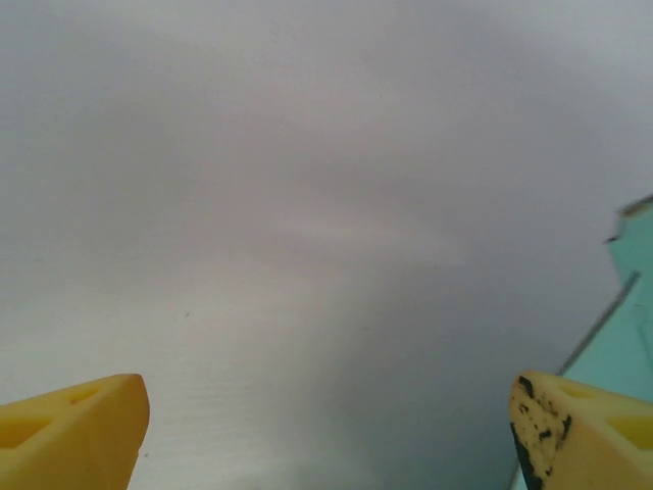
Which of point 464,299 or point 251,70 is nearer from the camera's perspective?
point 251,70

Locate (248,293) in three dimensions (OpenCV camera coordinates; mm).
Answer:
(-31, 20, 168)

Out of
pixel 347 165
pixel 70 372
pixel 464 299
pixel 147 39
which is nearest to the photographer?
pixel 70 372

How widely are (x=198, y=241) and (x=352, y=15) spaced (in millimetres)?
139

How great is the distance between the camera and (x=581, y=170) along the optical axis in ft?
0.88

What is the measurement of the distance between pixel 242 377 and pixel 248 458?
0.03 metres

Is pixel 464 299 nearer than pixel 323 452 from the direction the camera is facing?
No

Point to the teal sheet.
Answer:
[638, 307]

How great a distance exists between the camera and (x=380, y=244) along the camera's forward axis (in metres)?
0.20

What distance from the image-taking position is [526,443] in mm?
88

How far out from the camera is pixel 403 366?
7.68 inches

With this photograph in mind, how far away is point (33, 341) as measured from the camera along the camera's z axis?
136 millimetres

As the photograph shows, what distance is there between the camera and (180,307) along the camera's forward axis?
0.16 metres

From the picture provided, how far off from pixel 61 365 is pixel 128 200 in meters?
0.06

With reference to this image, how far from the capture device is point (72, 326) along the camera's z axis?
141mm

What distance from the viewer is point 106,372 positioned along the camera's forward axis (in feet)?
0.47

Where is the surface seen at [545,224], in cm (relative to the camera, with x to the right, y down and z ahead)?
(13.9, -1.3, 24.8)

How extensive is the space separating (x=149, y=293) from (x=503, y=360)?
0.614ft
